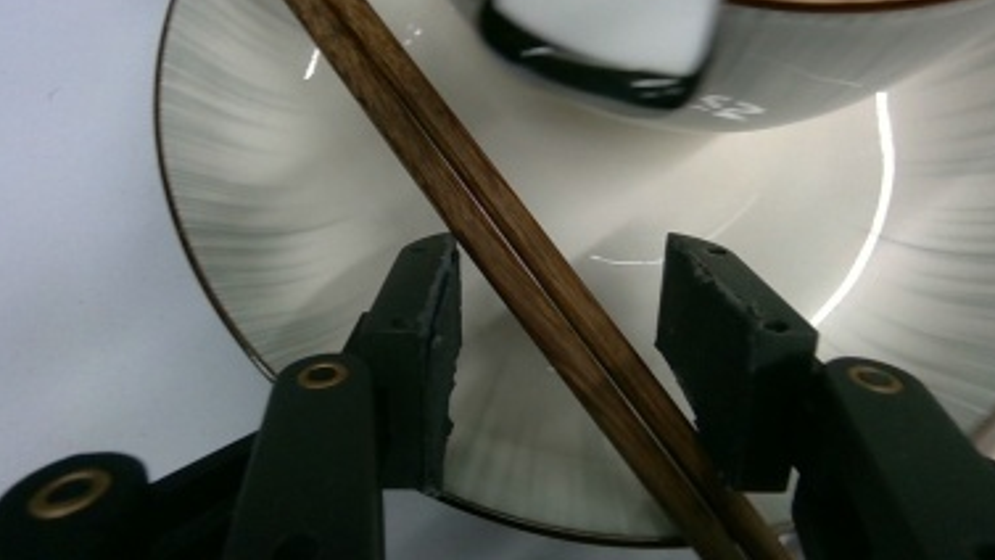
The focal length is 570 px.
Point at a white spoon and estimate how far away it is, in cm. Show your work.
Pixel: (605, 6)
Edges: (481, 18), (716, 18)
Apparent span = 716 - 481 = 235 px
True span ~ 1.8 cm
Depth = focal length * true span / apparent span = 570 * 1.8 / 235 = 4.4 cm
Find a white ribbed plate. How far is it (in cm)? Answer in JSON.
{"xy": [281, 175], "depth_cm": 12.2}
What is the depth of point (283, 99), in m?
0.13
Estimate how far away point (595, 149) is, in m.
0.13
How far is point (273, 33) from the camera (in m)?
0.13
